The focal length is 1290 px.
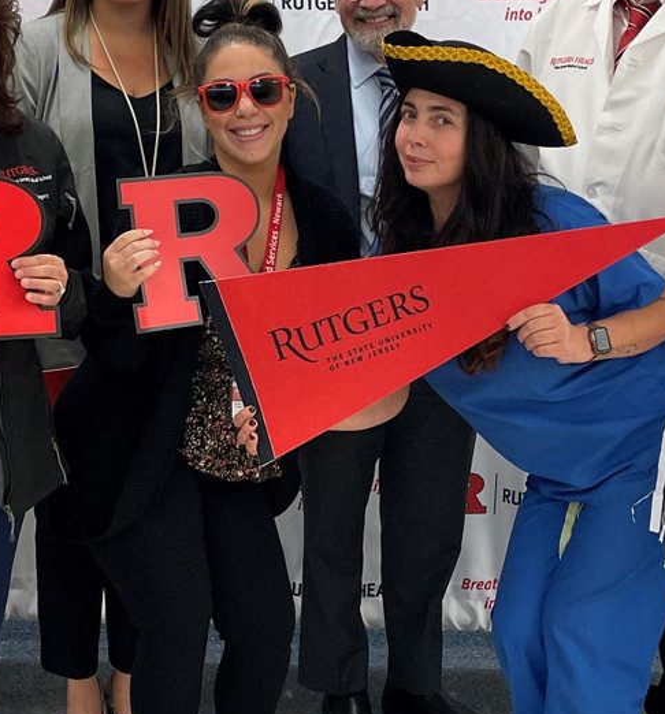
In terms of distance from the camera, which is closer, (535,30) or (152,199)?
(152,199)

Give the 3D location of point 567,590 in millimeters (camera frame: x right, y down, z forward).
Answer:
(437, 429, 2462)

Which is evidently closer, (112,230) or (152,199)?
(152,199)

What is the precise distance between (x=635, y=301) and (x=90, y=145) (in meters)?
1.14

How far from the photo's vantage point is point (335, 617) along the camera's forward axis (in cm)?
300

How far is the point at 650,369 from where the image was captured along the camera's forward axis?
2412 mm

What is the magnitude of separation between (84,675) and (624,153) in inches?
66.5

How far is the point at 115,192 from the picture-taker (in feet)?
8.72

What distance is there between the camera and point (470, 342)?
87.9 inches

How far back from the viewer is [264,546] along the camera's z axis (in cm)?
252

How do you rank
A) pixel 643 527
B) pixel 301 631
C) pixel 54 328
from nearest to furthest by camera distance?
pixel 54 328, pixel 643 527, pixel 301 631

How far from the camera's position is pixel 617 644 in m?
2.45

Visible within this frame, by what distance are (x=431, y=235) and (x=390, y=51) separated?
1.15 ft

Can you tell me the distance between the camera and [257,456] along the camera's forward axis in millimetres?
2337

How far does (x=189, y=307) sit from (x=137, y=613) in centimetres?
62

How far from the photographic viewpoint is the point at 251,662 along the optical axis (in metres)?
2.56

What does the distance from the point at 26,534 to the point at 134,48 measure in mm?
1575

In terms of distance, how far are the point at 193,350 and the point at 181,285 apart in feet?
0.59

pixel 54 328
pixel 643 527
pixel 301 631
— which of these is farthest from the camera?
pixel 301 631

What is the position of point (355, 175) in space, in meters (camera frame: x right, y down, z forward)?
(0.05, -0.42, 2.97)

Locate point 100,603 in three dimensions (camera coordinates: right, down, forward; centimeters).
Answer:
(-51, 54, 292)

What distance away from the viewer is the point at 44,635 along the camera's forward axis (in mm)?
2959

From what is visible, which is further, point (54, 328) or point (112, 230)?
point (112, 230)
